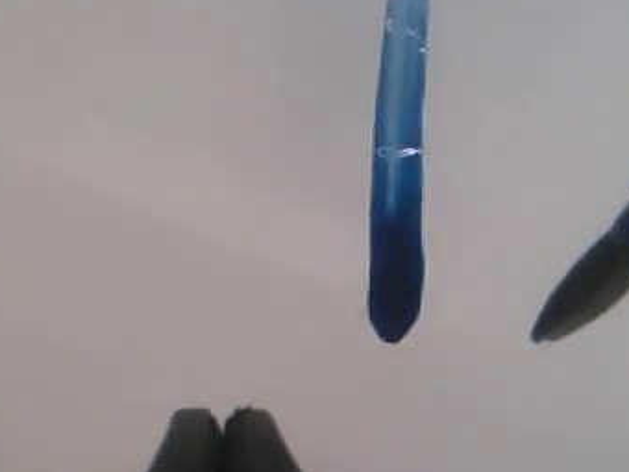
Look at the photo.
Given 0.4 meters, is pixel <422, 273> nearer the camera than that? Reply YES or NO.
Answer:
YES
Say the depth of pixel <626, 152>.
Answer:
0.222 meters
Check whether the distance from the camera to pixel <84, 426> exceeds 0.27 meters. Reply YES or NO.
Answer:
NO
How far does the camera sit from pixel <37, 230>?
Answer:
0.171 meters
Camera distance of pixel <609, 113>?
Answer:
0.224 meters
